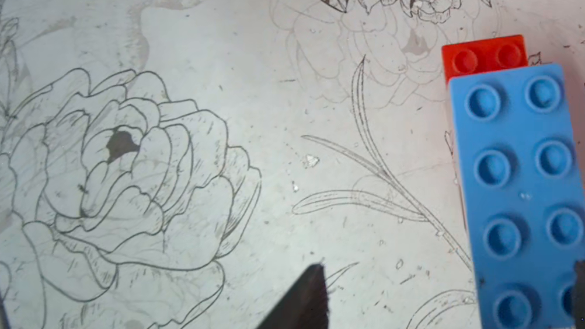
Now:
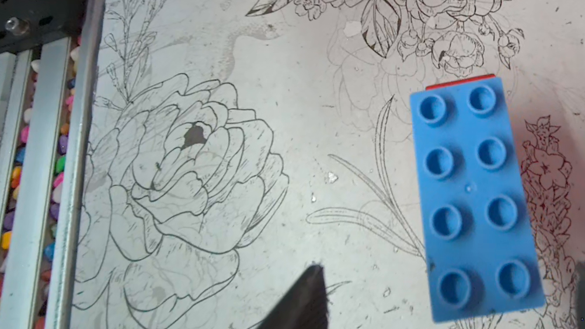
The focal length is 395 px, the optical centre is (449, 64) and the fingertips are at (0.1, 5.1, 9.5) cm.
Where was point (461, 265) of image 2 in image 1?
[517, 282]
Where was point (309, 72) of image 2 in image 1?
[253, 43]
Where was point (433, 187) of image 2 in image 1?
[485, 196]
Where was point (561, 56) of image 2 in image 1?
out of view
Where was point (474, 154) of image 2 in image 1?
[534, 160]
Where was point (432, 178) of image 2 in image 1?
[485, 187]
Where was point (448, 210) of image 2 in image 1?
[503, 225]
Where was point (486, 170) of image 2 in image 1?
[546, 178]
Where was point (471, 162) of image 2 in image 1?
[528, 168]
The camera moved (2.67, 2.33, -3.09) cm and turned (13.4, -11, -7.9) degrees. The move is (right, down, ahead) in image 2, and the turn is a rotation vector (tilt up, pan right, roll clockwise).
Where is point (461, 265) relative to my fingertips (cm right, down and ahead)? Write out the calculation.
Match in image 1: (517, 282)
Lens distortion: small
Corrected for the turn = (517, 282) rotated by (-13.4, 11, 7.9) degrees = (574, 456)
Parallax in y = 456 − 265 = 191 px
Pixels from centre = 456 − 64 = 392 px
Depth = (focal length × move down − pixels from centre × move ahead) / parallax = (395 × 2.33 − 392 × (-3.09)) / 191 = (920.35 − (-1211.28)) / 191 = 2131.63 / 191 = 11.2 cm
Right of the camera ≈ 0.3 cm
Down from the camera ≈ 5.3 cm
Offset = (right, down, depth) − fingertips = (0.3, 5.3, 11.2) − (0.1, 5.1, 9.5) = (0.2, 0.2, 1.7) cm
Between the fingers? maybe
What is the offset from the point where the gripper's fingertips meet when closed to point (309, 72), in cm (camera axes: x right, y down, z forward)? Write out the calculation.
Match in image 1: (253, 43)
Lens distortion: small
Corrected for the turn = (253, 43) rotated by (-13.4, 11, 7.9) degrees = (337, 114)
Parallax in y = 114 − 72 = 42 px
Pixels from centre = 114 − 64 = 50 px
Depth = (focal length × move down − pixels from centre × move ahead) / parallax = (395 × 2.33 − 50 × (-3.09)) / 42 = (920.35 − (-154.5)) / 42 = 1074.85 / 42 = 25.6 cm
Right of the camera = (x − centre x) × depth / focal length = (309 − 449) × 25.6 / 395 = -9.1 cm
Down from the camera = (y − centre y) × depth / focal length = (72 − 64) × 25.6 / 395 = 0.5 cm
Offset = (right, down, depth) − fingertips = (-9.1, 0.5, 25.6) − (0.1, 5.1, 9.5) = (-9.2, -4.6, 16.1) cm
Between the fingers? no
